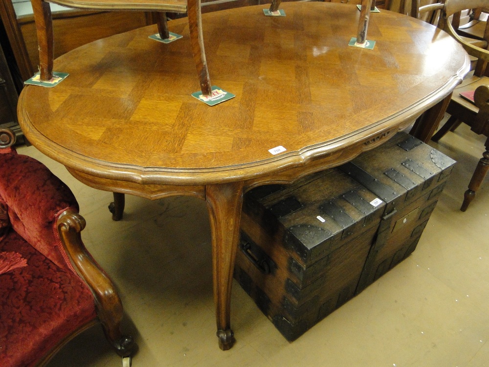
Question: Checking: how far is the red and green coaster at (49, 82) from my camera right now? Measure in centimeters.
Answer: 167.1

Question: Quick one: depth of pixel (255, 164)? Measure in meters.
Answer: 1.418

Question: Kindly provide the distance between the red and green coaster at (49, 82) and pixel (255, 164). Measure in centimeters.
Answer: 70.5

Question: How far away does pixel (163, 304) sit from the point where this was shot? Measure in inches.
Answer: 78.6

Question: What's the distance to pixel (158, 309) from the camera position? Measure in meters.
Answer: 1.977

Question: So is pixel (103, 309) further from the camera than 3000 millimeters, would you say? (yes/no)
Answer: No.

